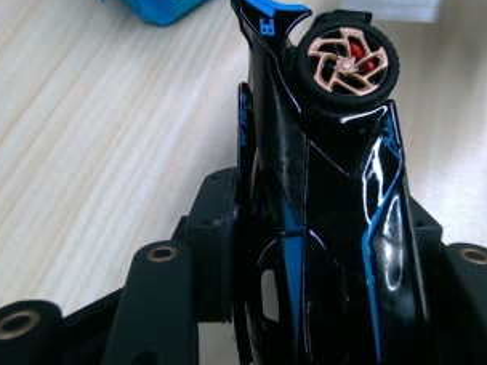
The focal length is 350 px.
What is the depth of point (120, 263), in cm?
13.3
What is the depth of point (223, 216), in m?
0.08
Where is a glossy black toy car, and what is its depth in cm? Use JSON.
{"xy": [330, 303], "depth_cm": 6.6}
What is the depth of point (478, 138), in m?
0.14
